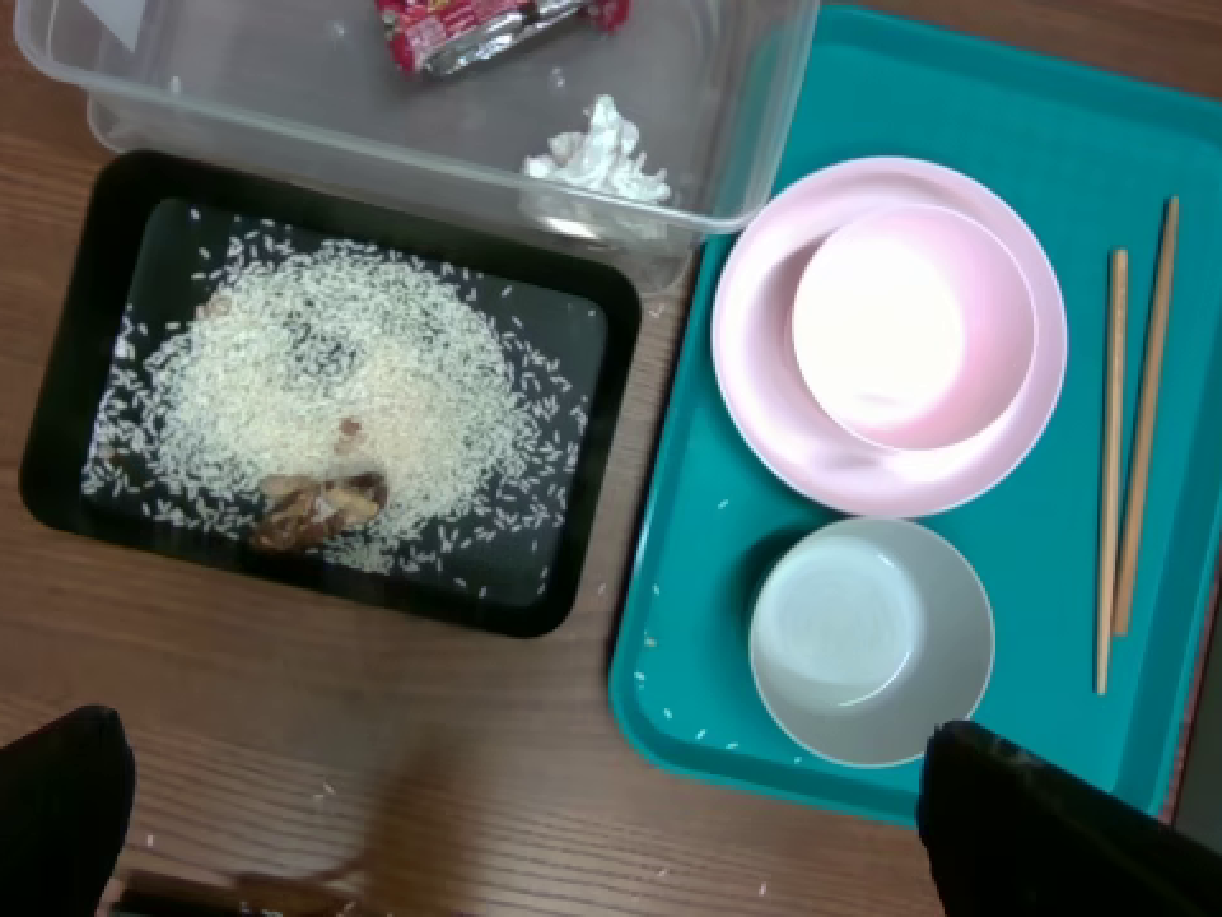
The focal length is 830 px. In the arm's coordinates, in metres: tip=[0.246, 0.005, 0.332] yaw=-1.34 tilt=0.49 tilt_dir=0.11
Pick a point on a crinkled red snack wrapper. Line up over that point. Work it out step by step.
Crinkled red snack wrapper: at (462, 42)
Spot straight below the gripper: (485, 545)
Offset right in the image ≈ -0.015 m
Offset up in the image ≈ 0.244 m
Image right, in the arm's axes = (cos(yaw), sin(yaw)) = (cos(-1.34), sin(-1.34)) = (0.229, -0.973)
Image up, in the arm's axes = (-sin(yaw), cos(yaw)) = (0.973, 0.229)
Move = offset right × image right + offset up × image up = -0.015 × (0.229, -0.973) + 0.244 × (0.973, 0.229) = (0.234, 0.070) m
Goal = tip + move = (0.246, 0.005) + (0.234, 0.070) = (0.480, 0.075) m
Length of the move = √(0.234² + 0.070²) = 0.244 m
Lined up already (within 0.02 m)? 0.244 ≥ 0.02, so no
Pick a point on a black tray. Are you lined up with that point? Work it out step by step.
Black tray: at (166, 212)
Spot straight below the gripper: (485, 545)
Offset right in the image ≈ -0.167 m
Offset up in the image ≈ 0.171 m
Image right, in the arm's axes = (cos(yaw), sin(yaw)) = (cos(-1.34), sin(-1.34)) = (0.229, -0.973)
Image up, in the arm's axes = (-sin(yaw), cos(yaw)) = (0.973, 0.229)
Move = offset right × image right + offset up × image up = -0.167 × (0.229, -0.973) + 0.171 × (0.973, 0.229) = (0.128, 0.202) m
Goal = tip + move = (0.246, 0.005) + (0.128, 0.202) = (0.374, 0.207) m
Length of the move = √(0.128² + 0.202²) = 0.239 m
Lined up (within 0.02 m)? 0.239 ≥ 0.02, so no
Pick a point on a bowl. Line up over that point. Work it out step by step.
Bowl: at (874, 632)
Spot straight below the gripper: (485, 545)
Offset right in the image ≈ 0.205 m
Offset up in the image ≈ -0.045 m
Image right, in the arm's axes = (cos(yaw), sin(yaw)) = (cos(-1.34), sin(-1.34)) = (0.229, -0.973)
Image up, in the arm's axes = (-sin(yaw), cos(yaw)) = (0.973, 0.229)
Move = offset right × image right + offset up × image up = 0.205 × (0.229, -0.973) + (-0.045) × (0.973, 0.229) = (0.003, -0.210) m
Goal = tip + move = (0.246, 0.005) + (0.003, -0.210) = (0.249, -0.205) m
Length of the move = √(0.003² + (-0.210)²) = 0.210 m
Lined up already (within 0.02 m)? 0.210 ≥ 0.02, so no
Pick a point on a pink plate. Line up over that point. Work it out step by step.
Pink plate: at (851, 475)
Spot straight below the gripper: (485, 545)
Offset right in the image ≈ 0.190 m
Offset up in the image ≈ 0.039 m
Image right, in the arm's axes = (cos(yaw), sin(yaw)) = (cos(-1.34), sin(-1.34)) = (0.229, -0.973)
Image up, in the arm's axes = (-sin(yaw), cos(yaw)) = (0.973, 0.229)
Move = offset right × image right + offset up × image up = 0.190 × (0.229, -0.973) + 0.039 × (0.973, 0.229) = (0.081, -0.176) m
Goal = tip + move = (0.246, 0.005) + (0.081, -0.176) = (0.327, -0.171) m
Length of the move = √(0.081² + (-0.176)²) = 0.194 m
Lined up already (within 0.02 m)? 0.194 ≥ 0.02, so no
